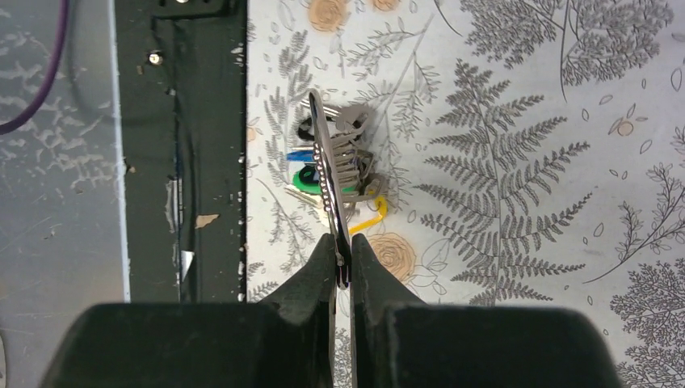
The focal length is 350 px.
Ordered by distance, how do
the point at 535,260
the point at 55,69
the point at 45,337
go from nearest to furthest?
the point at 535,260, the point at 55,69, the point at 45,337

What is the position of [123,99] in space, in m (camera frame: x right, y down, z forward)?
(-0.189, -0.083, 0.293)

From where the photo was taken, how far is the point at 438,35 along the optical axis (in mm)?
214

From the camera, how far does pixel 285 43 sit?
24.5 cm

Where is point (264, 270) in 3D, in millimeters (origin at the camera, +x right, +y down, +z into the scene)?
(-65, 58, 279)

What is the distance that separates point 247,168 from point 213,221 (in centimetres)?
5.6

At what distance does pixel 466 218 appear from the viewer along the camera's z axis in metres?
0.225

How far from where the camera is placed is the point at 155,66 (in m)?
0.277

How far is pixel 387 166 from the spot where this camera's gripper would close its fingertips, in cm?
9.9

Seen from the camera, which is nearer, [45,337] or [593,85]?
[593,85]

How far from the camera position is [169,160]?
28.6 centimetres

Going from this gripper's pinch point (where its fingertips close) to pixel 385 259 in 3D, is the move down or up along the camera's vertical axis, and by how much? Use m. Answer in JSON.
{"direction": "down", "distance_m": 0.025}

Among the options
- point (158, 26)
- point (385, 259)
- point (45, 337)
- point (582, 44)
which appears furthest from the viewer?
point (45, 337)

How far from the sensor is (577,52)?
0.194 meters

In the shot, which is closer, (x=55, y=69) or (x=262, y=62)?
(x=262, y=62)

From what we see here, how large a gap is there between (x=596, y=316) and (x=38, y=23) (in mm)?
498

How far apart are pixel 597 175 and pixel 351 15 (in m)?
0.180

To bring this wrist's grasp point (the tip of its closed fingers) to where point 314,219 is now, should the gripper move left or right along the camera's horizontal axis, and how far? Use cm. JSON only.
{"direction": "left", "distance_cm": 2.2}

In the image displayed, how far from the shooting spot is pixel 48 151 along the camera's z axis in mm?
332

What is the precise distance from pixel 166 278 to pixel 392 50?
263 millimetres

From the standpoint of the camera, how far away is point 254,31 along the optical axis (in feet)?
0.824

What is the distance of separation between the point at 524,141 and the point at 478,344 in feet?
0.679

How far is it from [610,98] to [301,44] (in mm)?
192

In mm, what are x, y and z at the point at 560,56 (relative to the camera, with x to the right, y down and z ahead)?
(122, -81, 197)

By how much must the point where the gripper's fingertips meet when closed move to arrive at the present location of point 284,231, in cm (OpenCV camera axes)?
(-4.6, 0.7, 11.8)

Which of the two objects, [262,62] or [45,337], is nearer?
[262,62]

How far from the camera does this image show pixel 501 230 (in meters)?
0.220
